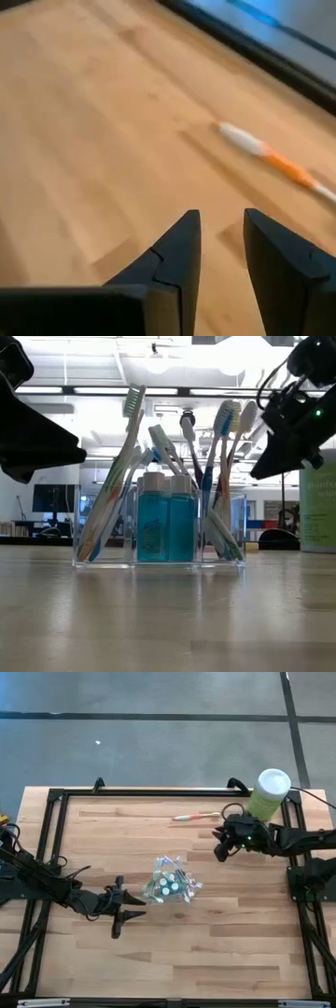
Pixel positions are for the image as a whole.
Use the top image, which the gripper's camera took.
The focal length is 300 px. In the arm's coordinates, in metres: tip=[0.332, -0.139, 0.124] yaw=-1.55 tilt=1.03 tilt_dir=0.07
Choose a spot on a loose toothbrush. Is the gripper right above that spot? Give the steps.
Loose toothbrush: pixel (298, 175)
Going straight down, the gripper lands at: (229, 309)
Gap right in the picture ~ 0.068 m
Gap up in the picture ~ 0.109 m
Picture right, in the arm's axes = (cos(yaw), sin(yaw)) = (cos(-1.55), sin(-1.55)) = (0.021, -1.000)
Picture up, in the arm's axes = (-sin(yaw), cos(yaw)) = (1.000, 0.021)
Move = gap right * picture right + gap up * picture up = 0.068 * (0.021, -1.000) + 0.109 * (1.000, 0.021) = (0.110, -0.066) m
New position = tip + move = (0.332, -0.139) + (0.110, -0.066) = (0.442, -0.205) m
Distance to move = sqrt(0.110**2 + (-0.066)**2) = 0.128 m
Lined up (within 0.02 m)? 0.128 >= 0.02, so no
